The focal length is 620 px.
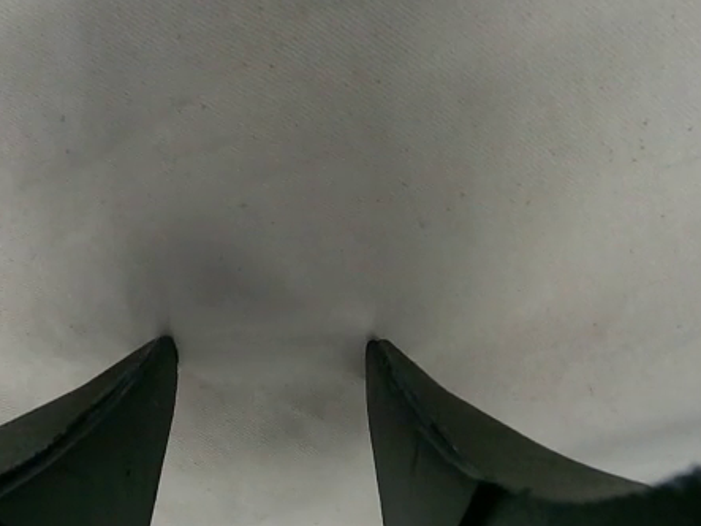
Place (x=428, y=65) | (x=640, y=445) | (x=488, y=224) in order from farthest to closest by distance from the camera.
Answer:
1. (x=640, y=445)
2. (x=488, y=224)
3. (x=428, y=65)

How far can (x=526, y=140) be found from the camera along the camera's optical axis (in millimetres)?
115

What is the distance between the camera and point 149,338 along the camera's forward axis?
0.136 m

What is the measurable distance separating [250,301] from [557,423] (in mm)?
90

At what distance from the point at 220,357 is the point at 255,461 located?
41 mm

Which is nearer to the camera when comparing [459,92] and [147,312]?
[459,92]

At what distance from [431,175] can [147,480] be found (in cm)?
8.1

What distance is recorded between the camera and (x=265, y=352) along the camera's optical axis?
14.2 centimetres

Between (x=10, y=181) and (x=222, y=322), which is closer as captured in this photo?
(x=10, y=181)

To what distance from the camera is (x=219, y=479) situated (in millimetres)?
171

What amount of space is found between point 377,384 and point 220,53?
74 millimetres

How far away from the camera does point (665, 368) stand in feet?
0.517

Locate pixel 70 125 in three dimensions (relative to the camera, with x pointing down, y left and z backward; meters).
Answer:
(-0.024, 0.049, -0.104)

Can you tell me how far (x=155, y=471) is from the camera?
0.127m

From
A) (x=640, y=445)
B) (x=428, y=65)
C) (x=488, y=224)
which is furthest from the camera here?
(x=640, y=445)

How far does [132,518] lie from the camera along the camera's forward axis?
109 mm

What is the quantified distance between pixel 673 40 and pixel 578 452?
0.370ft

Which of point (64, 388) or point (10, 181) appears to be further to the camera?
point (64, 388)

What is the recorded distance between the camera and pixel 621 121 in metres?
0.115

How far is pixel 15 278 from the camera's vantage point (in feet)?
0.402

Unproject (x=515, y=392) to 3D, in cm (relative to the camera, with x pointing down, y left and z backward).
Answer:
(3.2, -4.1, -15.8)

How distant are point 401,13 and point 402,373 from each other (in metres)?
0.063

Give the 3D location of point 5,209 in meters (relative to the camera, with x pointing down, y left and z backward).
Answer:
(-0.010, 0.066, -0.112)
